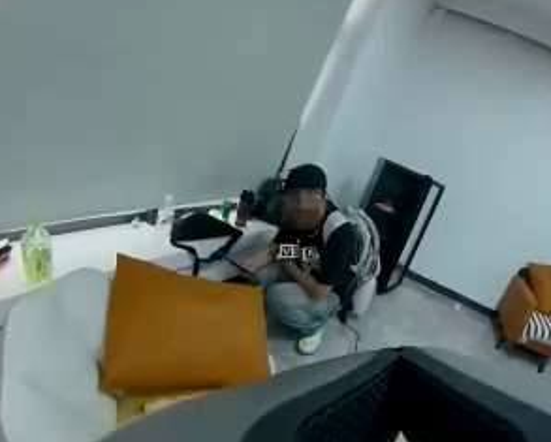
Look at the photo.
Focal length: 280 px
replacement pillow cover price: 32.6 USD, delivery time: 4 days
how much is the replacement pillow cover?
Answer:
32.6 USD
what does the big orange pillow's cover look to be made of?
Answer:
leather or faux leather
Estimate the camera's range to the point at 548,189. Give it in feet.
Answer:
about 5.5 feet
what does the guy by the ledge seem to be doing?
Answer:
crouching, apparently handling black gear or straps
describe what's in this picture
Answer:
A tilted view of a room with a person in a black cap crouching by a white ledge, a large orange pillow on a light grey seat, and an orange armchair off to the right.
For my depth test, please say which of the cushion @ 181,326 and the person @ 305,273 is the farther object.
Answer:
the person
